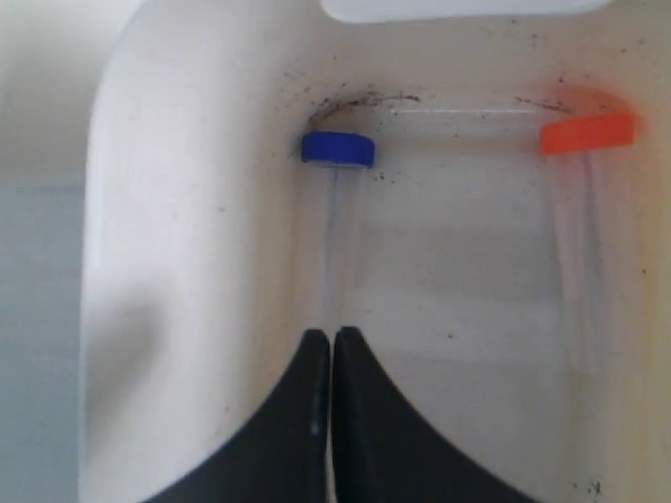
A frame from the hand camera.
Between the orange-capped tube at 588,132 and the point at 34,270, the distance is 0.31m.
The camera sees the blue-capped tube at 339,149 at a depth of 0.23m.
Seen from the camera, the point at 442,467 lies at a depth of 0.07m.
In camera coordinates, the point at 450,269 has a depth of 0.25m.
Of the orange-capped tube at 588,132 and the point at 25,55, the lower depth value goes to the orange-capped tube at 588,132.
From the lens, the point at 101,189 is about 0.14m away.
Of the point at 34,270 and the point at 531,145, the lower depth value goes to the point at 531,145.
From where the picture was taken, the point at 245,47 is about 0.16m away.
